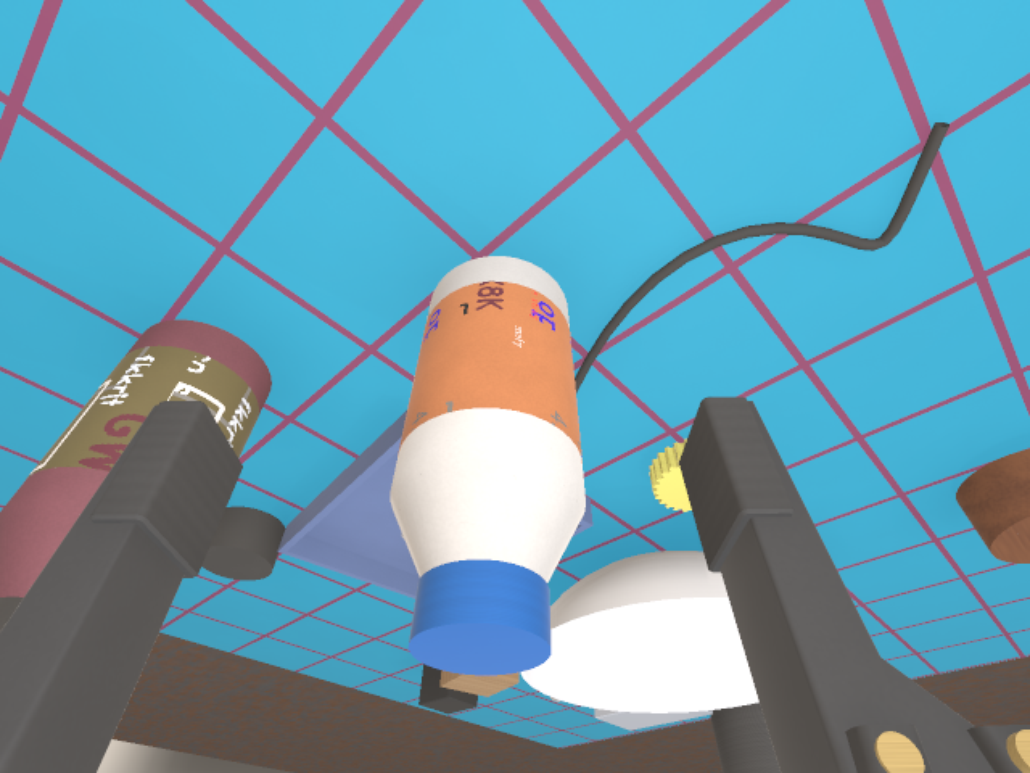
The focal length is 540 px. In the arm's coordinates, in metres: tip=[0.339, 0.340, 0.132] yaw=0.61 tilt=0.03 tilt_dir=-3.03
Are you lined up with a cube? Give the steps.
Cube: pixel (443, 696)
Going straight down, the gripper lands at: (484, 213)
Gap right in the image ≈ -0.043 m
Gap up in the image ≈ -0.377 m
Image right, in the arm's axes = (cos(yaw), sin(yaw)) = (cos(0.61), sin(0.61)) = (0.820, 0.573)
Image up, in the arm's axes = (-sin(yaw), cos(yaw)) = (-0.573, 0.820)
Move = gap right × image right + gap up × image up = -0.043 × (0.820, 0.573) + (-0.377) × (-0.573, 0.820) = (0.181, -0.334) m
Target = tip + move = (0.339, 0.340) + (0.181, -0.334) = (0.520, 0.006) m
Length of the move = √(0.181² + (-0.334)²) = 0.380 m
Lined up (within 0.02 m)? 0.380 ≥ 0.02, so no
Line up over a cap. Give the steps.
Cap: pixel (245, 545)
Going straight down, the gripper lands at: (484, 213)
Gap right in the image ≈ -0.127 m
Gap up in the image ≈ -0.169 m
Image right, in the arm's axes = (cos(yaw), sin(yaw)) = (cos(0.61), sin(0.61)) = (0.820, 0.573)
Image up, in the arm's axes = (-sin(yaw), cos(yaw)) = (-0.573, 0.820)
Move = gap right × image right + gap up × image up = -0.127 × (0.820, 0.573) + (-0.169) × (-0.573, 0.820) = (-0.007, -0.211) m
Target = tip + move = (0.339, 0.340) + (-0.007, -0.211) = (0.332, 0.129) m
Length of the move = √((-0.007)² + (-0.211)²) = 0.211 m
Lined up to begin with (within 0.02 m)? 0.211 ≥ 0.02, so no
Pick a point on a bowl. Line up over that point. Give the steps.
Bowl: pixel (647, 640)
Going straight down, the gripper lands at: (484, 213)
Gap right in the image ≈ 0.103 m
Gap up in the image ≈ -0.310 m
Image right, in the arm's axes = (cos(yaw), sin(yaw)) = (cos(0.61), sin(0.61)) = (0.820, 0.573)
Image up, in the arm's axes = (-sin(yaw), cos(yaw)) = (-0.573, 0.820)
Move = gap right × image right + gap up × image up = 0.103 × (0.820, 0.573) + (-0.310) × (-0.573, 0.820) = (0.262, -0.195) m
Target = tip + move = (0.339, 0.340) + (0.262, -0.195) = (0.601, 0.145) m
Length of the move = √(0.262² + (-0.195)²) = 0.327 m
Lined up to begin with (within 0.02 m)? 0.327 ≥ 0.02, so no
